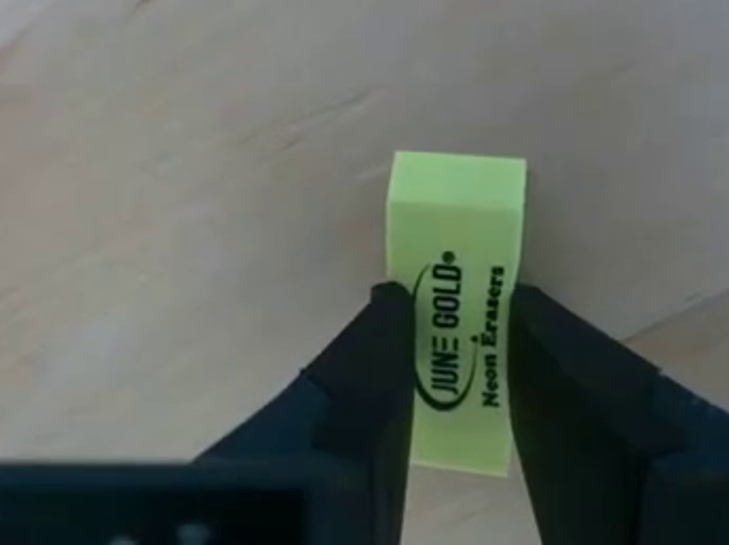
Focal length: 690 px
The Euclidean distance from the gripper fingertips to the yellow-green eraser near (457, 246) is 14 mm.
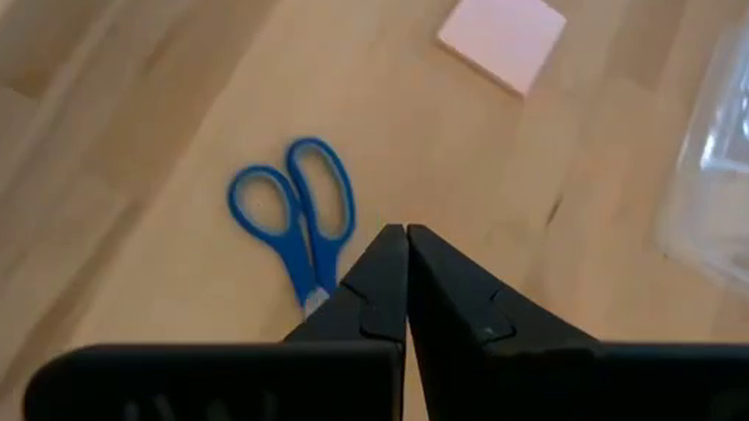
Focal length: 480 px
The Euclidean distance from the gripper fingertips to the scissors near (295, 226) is 188 mm.
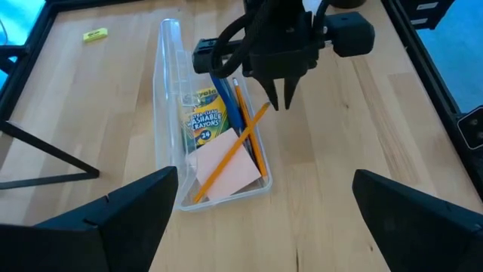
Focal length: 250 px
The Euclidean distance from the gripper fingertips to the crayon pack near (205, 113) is 271 mm.
